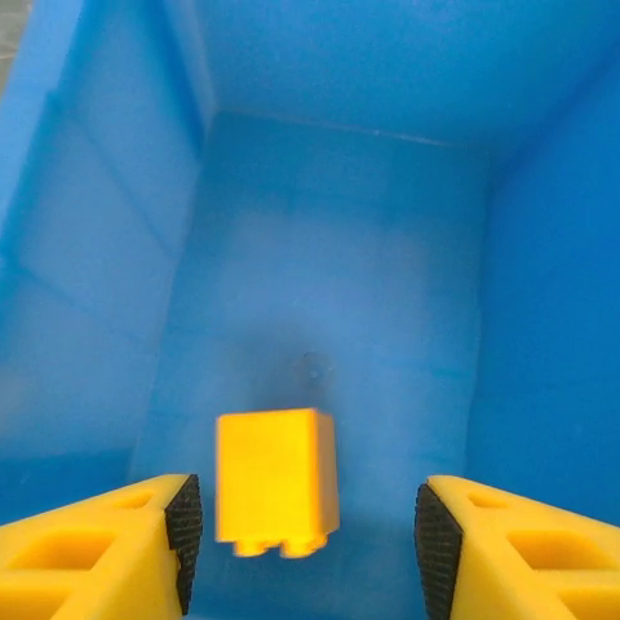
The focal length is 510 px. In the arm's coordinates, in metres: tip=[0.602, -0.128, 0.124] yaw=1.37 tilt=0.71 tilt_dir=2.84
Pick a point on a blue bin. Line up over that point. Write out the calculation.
Blue bin: at (581, 258)
Where the gripper would land: (293, 475)
Offset right in the picture ≈ 0.081 m
Offset up in the picture ≈ 0.060 m
Picture right, in the arm's axes = (cos(yaw), sin(yaw)) = (cos(1.37), sin(1.37)) = (0.199, 0.980)
Picture up, in the arm's axes = (-sin(yaw), cos(yaw)) = (-0.980, 0.199)
Move = offset right × picture right + offset up × picture up = 0.081 × (0.199, 0.980) + 0.060 × (-0.980, 0.199) = (-0.043, 0.091) m
New position = tip + move = (0.602, -0.128) + (-0.043, 0.091) = (0.559, -0.037) m
Distance to move = √((-0.043)² + 0.091²) = 0.101 m
Lined up before the move (within 0.02 m)? 0.101 ≥ 0.02, so no
